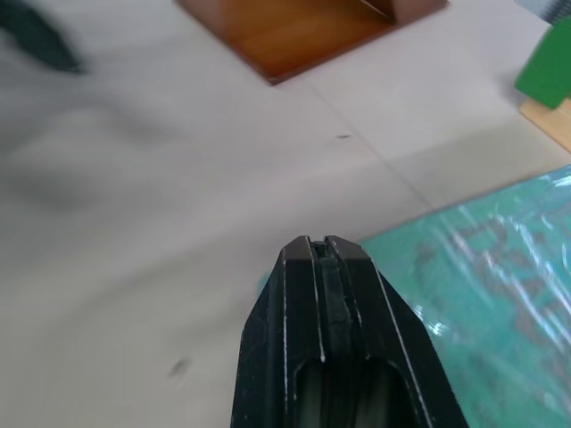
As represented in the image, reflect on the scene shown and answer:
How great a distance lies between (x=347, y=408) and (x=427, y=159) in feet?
0.883

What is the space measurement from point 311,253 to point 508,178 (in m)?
0.288

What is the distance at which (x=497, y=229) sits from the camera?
0.769 feet

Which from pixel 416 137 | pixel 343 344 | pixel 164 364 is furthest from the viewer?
pixel 416 137

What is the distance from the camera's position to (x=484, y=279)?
0.698 ft

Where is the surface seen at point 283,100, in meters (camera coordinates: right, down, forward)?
(0.002, -0.099, 0.305)

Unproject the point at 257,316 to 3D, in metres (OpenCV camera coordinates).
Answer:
(-0.005, 0.019, 0.067)

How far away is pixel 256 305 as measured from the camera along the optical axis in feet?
0.228

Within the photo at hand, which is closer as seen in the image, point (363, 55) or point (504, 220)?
point (504, 220)

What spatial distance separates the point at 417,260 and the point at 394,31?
0.915 feet

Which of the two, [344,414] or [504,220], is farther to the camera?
[504,220]

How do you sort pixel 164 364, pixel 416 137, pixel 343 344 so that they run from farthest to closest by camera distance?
pixel 416 137 → pixel 164 364 → pixel 343 344

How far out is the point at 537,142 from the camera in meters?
0.331

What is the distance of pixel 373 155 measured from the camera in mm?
287

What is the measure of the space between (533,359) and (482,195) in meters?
0.129

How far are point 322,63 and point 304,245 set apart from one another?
28.5 cm

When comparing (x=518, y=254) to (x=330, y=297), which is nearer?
(x=330, y=297)

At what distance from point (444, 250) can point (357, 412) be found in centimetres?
18.4

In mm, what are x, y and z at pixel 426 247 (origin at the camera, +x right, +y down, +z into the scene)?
(93, 21, 225)

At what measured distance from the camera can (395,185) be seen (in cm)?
27.3

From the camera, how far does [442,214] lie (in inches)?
9.52

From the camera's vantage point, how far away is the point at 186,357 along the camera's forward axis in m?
0.185

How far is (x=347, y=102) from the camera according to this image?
1.038ft
